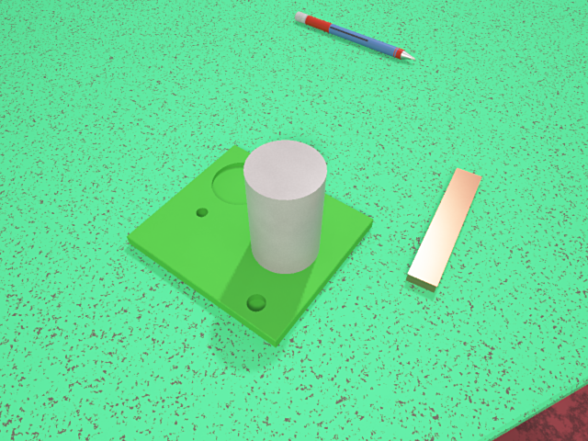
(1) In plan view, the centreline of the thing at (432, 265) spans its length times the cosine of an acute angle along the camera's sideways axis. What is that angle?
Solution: 62°
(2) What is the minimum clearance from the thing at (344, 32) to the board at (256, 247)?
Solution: 17 centimetres
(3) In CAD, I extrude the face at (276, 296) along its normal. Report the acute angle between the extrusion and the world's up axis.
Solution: 0°
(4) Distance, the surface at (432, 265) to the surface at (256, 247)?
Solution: 10 centimetres
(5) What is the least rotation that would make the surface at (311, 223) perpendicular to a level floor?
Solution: 0°
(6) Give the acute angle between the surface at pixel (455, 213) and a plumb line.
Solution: 90°
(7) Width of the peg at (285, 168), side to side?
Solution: 4 centimetres
